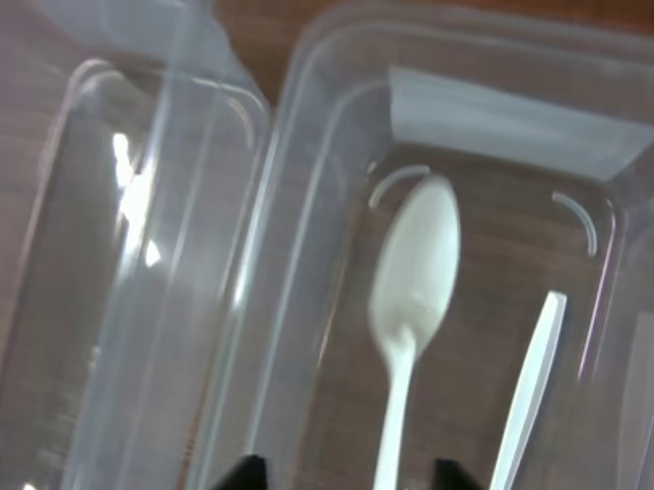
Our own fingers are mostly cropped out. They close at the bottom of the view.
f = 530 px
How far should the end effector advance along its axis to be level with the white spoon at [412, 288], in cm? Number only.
14.0
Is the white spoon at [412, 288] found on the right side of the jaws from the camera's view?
yep
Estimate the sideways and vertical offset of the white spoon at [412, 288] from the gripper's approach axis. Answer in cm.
right: 2.7, down: 2.5
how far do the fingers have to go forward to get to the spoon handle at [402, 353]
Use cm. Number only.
13.2
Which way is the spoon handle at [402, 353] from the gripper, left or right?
right
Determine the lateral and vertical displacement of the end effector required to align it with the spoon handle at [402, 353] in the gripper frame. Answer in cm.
right: 2.3, down: 5.3
